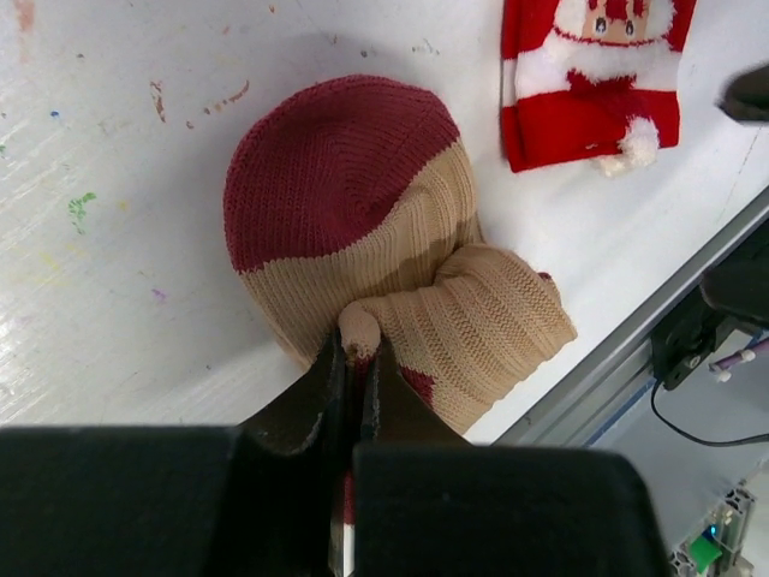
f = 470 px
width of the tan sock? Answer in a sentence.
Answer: The physical width of the tan sock comes out to 75 mm.
